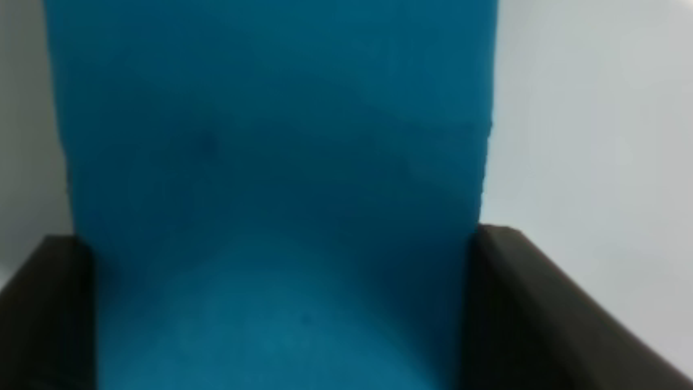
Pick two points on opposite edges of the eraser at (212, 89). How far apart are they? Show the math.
Real span ≈ 5.0 cm
Opposite edges: (54, 89), (491, 89)
Span in the image = 491 - 54 = 437 px
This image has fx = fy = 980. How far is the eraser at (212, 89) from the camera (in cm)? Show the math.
Depth = focal length · real span / span in the image = 980 · 5.0 / 437 = 11.2 cm
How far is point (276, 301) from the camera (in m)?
0.119
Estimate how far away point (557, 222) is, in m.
0.136
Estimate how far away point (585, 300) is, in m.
0.100
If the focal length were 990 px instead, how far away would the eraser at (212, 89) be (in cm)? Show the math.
Depth = focal length · real span / span in the image = 990 · 5.0 / 437 = 11.3 cm
